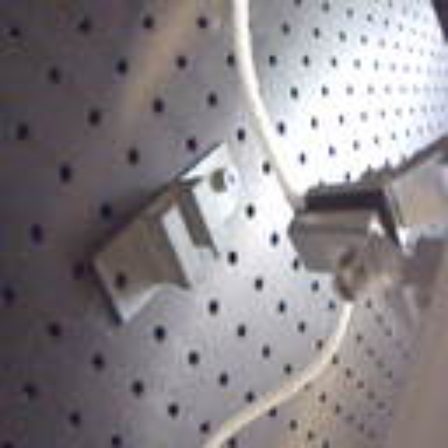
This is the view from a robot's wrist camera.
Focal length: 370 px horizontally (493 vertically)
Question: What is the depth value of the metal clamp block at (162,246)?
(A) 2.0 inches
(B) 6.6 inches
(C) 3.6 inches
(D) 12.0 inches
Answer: (B) 6.6 inches

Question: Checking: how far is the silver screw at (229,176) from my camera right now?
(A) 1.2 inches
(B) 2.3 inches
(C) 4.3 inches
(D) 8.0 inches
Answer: (D) 8.0 inches

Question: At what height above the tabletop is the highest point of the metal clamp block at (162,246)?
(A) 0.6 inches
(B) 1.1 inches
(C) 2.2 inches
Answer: (B) 1.1 inches

